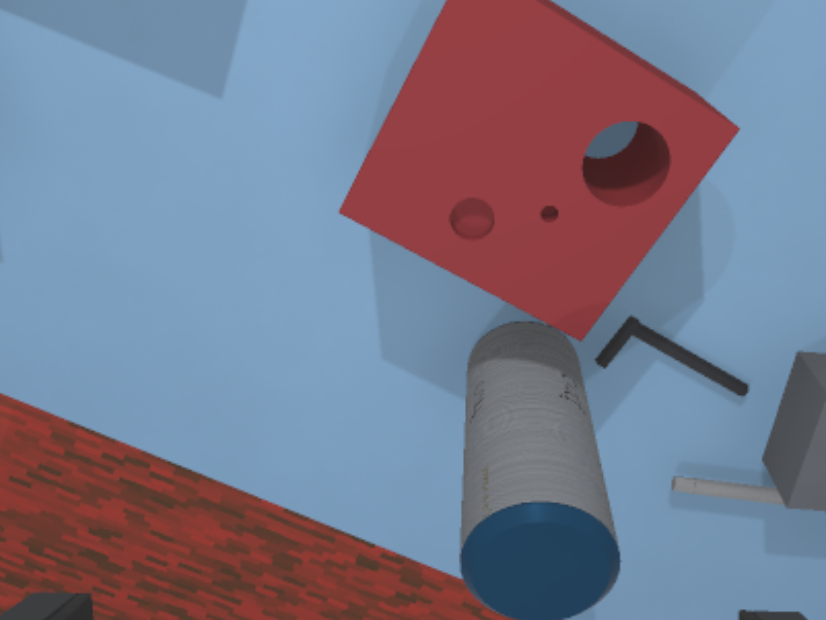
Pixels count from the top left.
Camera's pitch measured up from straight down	27 deg
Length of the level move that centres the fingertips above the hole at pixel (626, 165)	66 mm
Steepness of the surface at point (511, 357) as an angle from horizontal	90 deg
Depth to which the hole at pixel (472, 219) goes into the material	5 mm
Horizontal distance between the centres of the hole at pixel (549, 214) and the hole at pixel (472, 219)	27 mm
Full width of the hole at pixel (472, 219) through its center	16 mm
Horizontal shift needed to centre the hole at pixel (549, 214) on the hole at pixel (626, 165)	30 mm
